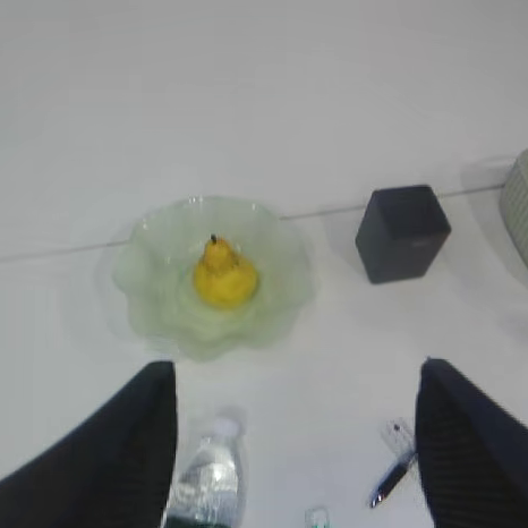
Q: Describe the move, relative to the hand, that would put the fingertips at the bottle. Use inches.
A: 3.1 left, then 12.3 down, then 10.8 forward
